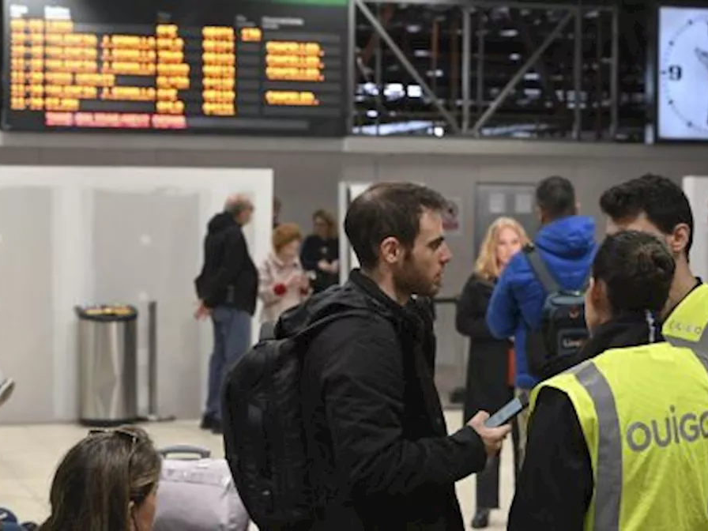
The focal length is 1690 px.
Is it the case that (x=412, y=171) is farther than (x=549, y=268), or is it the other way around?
(x=412, y=171)

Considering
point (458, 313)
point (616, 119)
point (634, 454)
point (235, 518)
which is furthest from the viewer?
point (616, 119)

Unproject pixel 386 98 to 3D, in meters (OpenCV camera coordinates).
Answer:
(0.35, -1.80, 18.20)

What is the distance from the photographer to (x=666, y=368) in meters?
3.18

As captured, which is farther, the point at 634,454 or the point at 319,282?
the point at 319,282

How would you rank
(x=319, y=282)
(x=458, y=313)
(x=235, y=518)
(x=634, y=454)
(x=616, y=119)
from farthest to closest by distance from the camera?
1. (x=616, y=119)
2. (x=319, y=282)
3. (x=458, y=313)
4. (x=235, y=518)
5. (x=634, y=454)

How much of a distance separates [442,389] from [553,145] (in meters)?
3.17

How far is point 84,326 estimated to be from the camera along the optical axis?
42.0ft

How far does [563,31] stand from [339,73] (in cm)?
581

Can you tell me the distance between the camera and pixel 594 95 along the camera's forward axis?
19.3 meters

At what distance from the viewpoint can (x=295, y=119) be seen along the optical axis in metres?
14.2

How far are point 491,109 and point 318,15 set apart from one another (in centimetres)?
286

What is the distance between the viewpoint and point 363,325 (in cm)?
330

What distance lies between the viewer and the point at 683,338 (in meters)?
3.80

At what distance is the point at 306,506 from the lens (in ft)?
11.0

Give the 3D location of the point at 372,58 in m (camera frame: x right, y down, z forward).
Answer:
(0.20, -2.27, 18.56)

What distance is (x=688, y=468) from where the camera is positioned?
3177 mm

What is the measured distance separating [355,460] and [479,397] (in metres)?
5.30

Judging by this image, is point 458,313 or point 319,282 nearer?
point 458,313

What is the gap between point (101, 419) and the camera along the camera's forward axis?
41.9ft

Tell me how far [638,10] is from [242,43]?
581 centimetres

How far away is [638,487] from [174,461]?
201cm

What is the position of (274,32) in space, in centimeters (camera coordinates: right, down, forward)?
(-67, -196, 1416)
